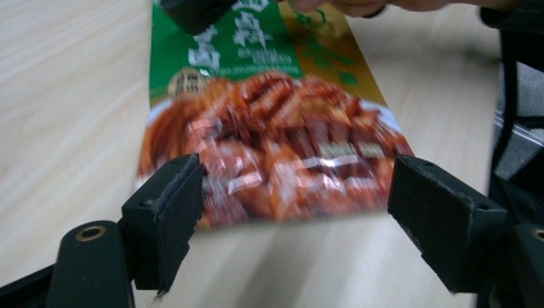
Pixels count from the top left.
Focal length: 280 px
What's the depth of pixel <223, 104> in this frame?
17.1 cm
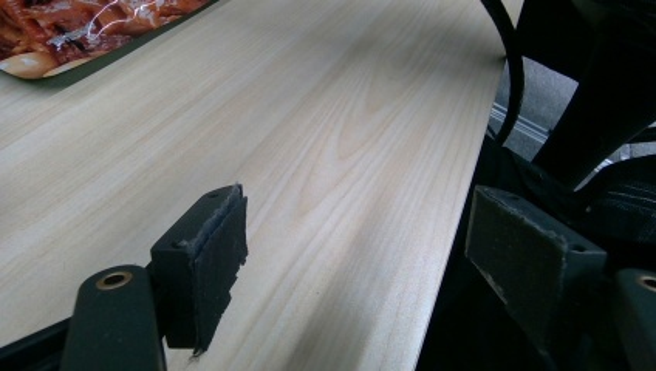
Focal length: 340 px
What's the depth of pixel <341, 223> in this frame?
15.7 cm
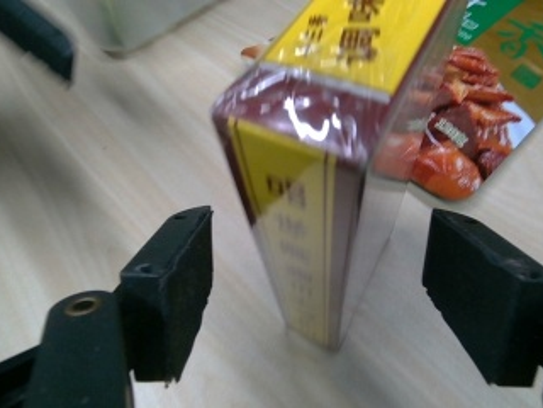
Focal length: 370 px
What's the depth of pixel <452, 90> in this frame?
19.5 cm
